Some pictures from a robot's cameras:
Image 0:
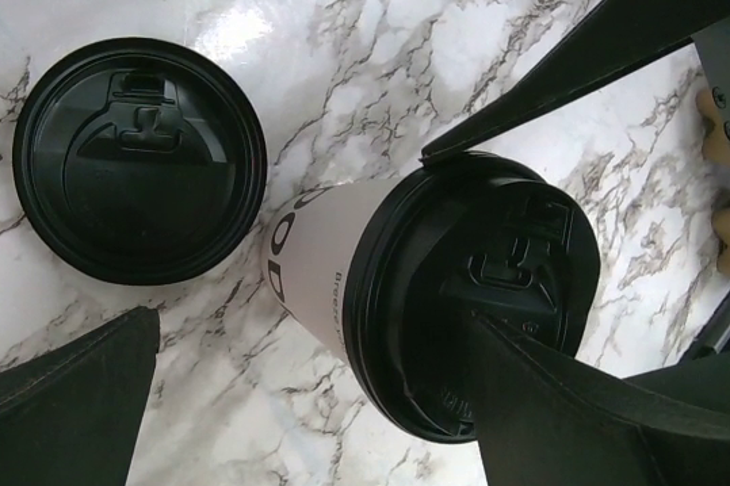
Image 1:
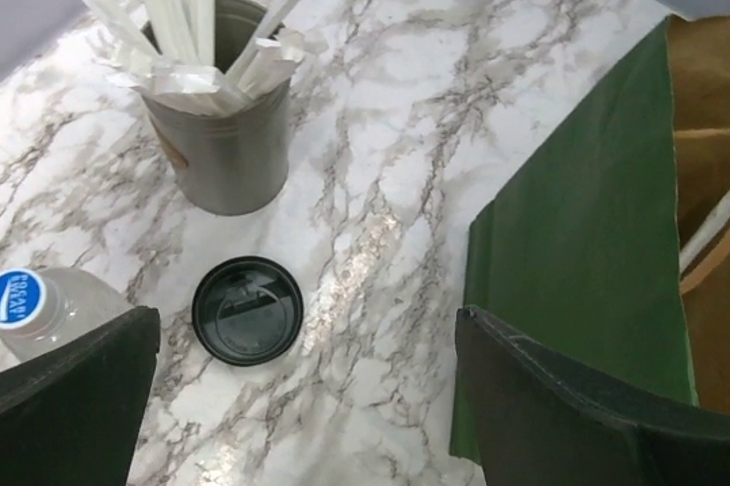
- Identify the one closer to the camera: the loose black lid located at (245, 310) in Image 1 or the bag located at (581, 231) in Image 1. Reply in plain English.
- Between the loose black lid located at (245, 310) in Image 1 and the bag located at (581, 231) in Image 1, the one closer to the camera is the bag.
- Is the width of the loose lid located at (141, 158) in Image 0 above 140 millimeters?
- no
